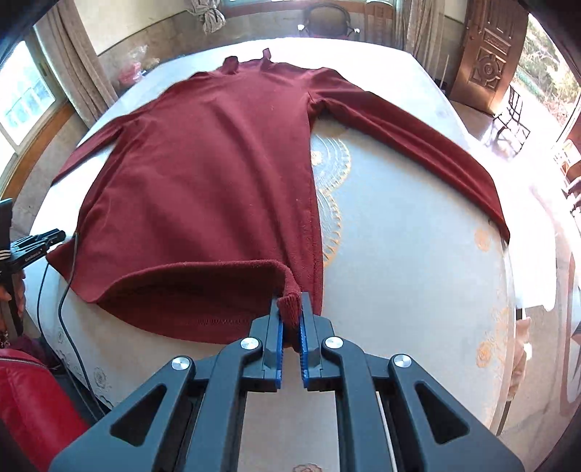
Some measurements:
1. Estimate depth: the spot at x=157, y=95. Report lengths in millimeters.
Approximately 429 millimeters.
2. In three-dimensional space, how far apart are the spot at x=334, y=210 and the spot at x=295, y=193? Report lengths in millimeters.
Approximately 58 millimeters.
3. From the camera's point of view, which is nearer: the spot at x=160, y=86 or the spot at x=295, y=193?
The spot at x=295, y=193.
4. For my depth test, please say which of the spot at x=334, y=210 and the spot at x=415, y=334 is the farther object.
The spot at x=334, y=210.
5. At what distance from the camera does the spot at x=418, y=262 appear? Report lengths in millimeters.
Approximately 200 millimeters.
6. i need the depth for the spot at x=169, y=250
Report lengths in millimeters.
Approximately 174 millimeters.
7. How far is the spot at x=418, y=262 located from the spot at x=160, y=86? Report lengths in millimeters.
Approximately 750 millimeters.
